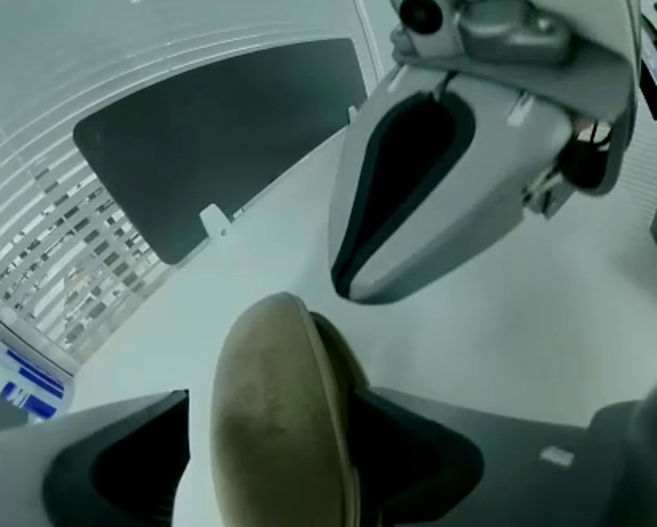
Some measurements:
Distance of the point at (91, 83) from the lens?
It's roughly 7.3 in from the lens.
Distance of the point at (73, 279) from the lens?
It's roughly 8.7 in from the lens.
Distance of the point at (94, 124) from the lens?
It's roughly 7.1 in from the lens.
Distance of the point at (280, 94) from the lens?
It's roughly 17.1 in from the lens.
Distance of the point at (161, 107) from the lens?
It's roughly 9.8 in from the lens.
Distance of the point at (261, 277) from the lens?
It's roughly 11.2 in from the lens.
